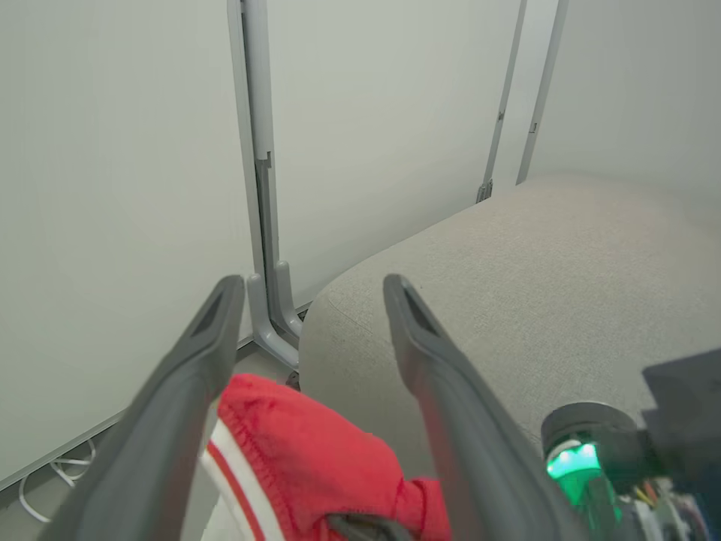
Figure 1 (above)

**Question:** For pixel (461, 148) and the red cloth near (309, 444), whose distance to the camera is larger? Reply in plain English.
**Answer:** I'd go with pixel (461, 148).

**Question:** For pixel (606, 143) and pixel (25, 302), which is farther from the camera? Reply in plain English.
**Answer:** That's pixel (606, 143).

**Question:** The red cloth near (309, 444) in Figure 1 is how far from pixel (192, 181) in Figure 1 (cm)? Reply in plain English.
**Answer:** Straight line: 58.5 centimeters.

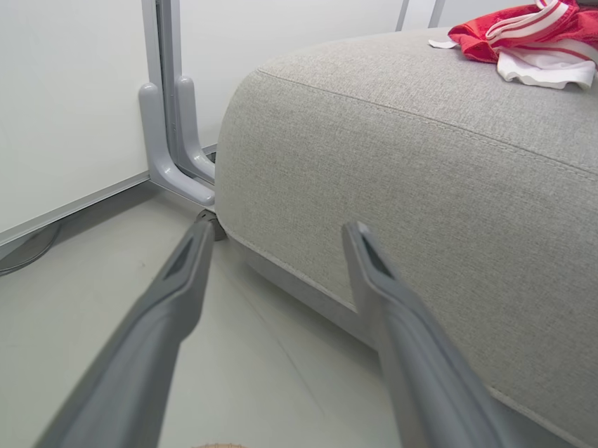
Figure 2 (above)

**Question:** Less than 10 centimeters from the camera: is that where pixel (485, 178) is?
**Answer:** no

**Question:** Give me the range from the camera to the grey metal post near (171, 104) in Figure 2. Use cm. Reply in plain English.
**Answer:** That's 62.6 centimeters.

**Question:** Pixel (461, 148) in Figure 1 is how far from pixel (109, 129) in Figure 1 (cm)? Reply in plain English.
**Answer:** They're about 110.3 centimeters apart.

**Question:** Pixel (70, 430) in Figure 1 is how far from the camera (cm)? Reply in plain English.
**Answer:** Looks like 59.4 centimeters.

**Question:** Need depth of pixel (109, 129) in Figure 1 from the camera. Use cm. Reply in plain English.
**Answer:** 48.3 centimeters.

